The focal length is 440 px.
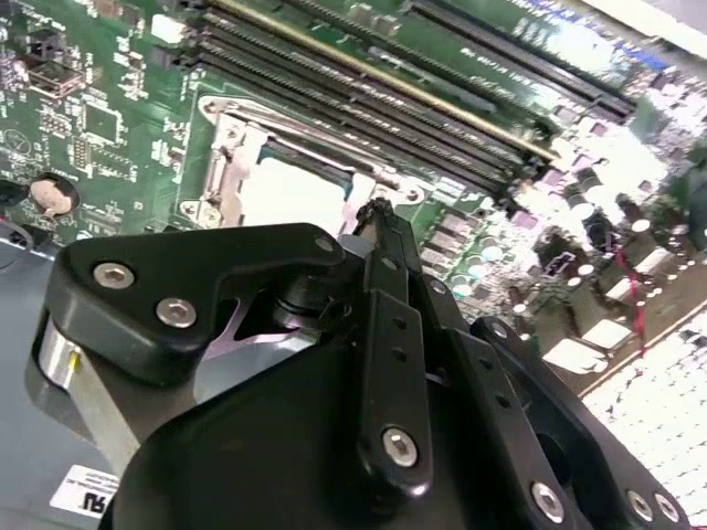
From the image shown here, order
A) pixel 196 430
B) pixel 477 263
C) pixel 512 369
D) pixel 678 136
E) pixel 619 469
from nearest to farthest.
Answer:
pixel 196 430 < pixel 619 469 < pixel 512 369 < pixel 678 136 < pixel 477 263

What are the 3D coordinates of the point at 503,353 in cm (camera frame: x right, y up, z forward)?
(3.8, -2.4, 11.1)

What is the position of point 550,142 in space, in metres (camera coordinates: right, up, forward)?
(0.071, 0.043, 0.156)

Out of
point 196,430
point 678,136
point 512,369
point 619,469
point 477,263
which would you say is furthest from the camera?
point 477,263

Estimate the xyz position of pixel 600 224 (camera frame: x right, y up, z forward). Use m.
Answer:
(0.108, 0.016, 0.189)

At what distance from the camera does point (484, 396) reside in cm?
8.1

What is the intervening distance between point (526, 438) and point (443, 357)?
0.084ft

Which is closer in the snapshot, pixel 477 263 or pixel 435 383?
pixel 435 383

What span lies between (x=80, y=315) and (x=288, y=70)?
129 millimetres

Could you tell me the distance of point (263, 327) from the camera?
10.6 cm

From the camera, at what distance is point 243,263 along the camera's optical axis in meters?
0.092

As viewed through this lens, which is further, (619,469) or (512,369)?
(512,369)

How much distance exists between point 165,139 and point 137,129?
1.3cm

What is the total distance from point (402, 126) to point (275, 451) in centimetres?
14.2

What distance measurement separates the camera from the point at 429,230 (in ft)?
0.680

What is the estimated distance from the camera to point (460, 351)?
0.093 meters

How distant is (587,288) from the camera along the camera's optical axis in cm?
21.0

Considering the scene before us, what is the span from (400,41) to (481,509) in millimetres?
149

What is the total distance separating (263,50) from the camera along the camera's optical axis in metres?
0.163

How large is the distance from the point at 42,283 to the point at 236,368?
11.2 centimetres

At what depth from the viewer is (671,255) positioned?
0.182 m

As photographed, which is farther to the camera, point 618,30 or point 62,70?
point 62,70

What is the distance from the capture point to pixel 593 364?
0.207m
